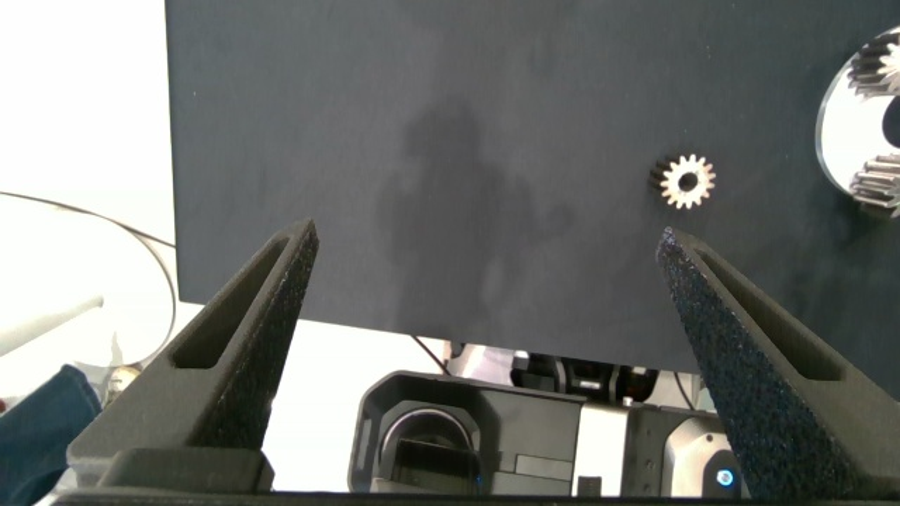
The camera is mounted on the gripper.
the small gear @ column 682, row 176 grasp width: 3.8cm.
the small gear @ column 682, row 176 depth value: 36.0cm.
